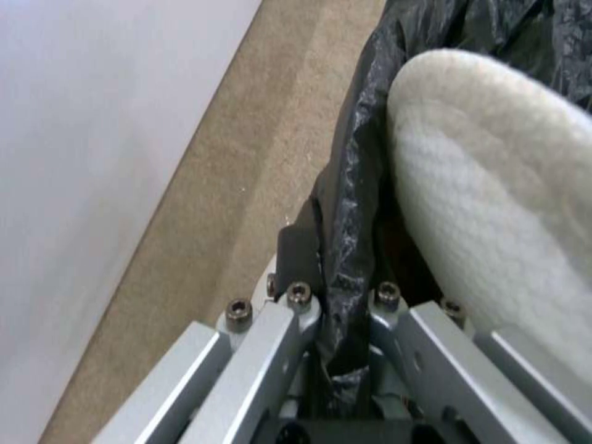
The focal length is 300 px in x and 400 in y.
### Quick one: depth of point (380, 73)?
Approx. 0.126 m

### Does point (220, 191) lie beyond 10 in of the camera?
Yes

